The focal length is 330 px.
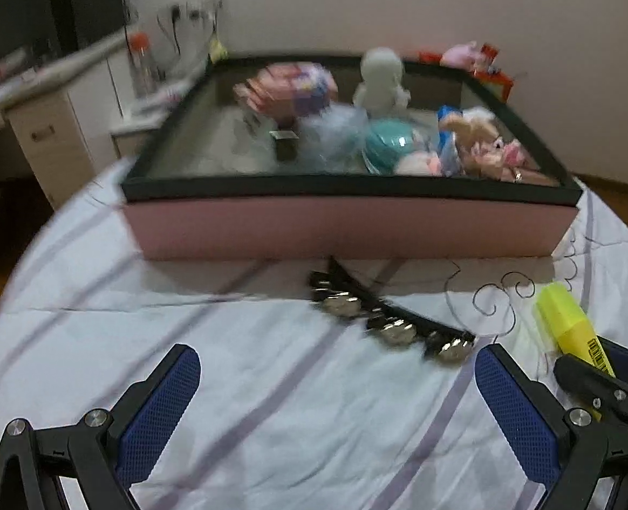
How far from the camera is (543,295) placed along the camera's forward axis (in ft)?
0.523

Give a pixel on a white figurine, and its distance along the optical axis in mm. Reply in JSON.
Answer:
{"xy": [383, 82], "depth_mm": 280}

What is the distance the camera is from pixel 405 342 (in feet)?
0.514

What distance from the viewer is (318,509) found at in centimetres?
10.5

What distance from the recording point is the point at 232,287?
0.180 meters

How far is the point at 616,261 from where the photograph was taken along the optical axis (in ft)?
0.608

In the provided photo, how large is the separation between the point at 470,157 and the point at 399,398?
0.129 meters

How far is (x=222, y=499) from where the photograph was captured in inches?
4.20

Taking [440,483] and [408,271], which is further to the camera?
[408,271]

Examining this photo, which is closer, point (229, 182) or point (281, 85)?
point (229, 182)

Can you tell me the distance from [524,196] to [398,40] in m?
1.209

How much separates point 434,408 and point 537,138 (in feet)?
0.676

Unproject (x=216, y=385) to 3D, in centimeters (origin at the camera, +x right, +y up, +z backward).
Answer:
(-4.6, -6.1, -14.2)

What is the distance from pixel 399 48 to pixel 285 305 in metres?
1.269

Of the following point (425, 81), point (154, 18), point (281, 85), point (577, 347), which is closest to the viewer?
point (577, 347)

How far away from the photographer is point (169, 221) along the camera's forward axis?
169 millimetres

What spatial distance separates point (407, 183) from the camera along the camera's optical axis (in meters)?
0.154

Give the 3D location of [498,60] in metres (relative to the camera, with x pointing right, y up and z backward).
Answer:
(0.763, 0.821, -1.060)
